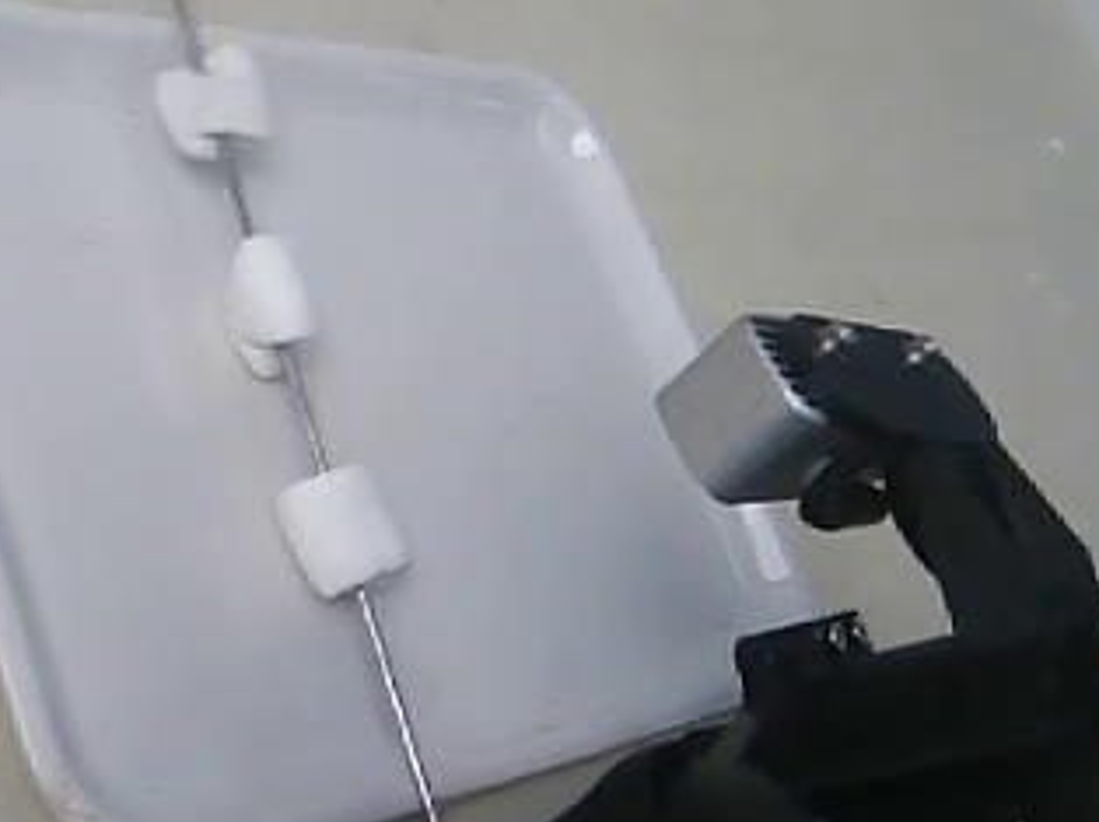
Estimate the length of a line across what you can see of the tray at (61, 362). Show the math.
Actual size ~ 19.6 cm
Edges: (148, 18), (467, 795)
Apparent size = sqrt((467 - 148)**2 + (795 - 18)**2) = 840 px
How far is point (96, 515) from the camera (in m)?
0.343
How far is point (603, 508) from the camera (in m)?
0.451
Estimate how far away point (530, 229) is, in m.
0.486
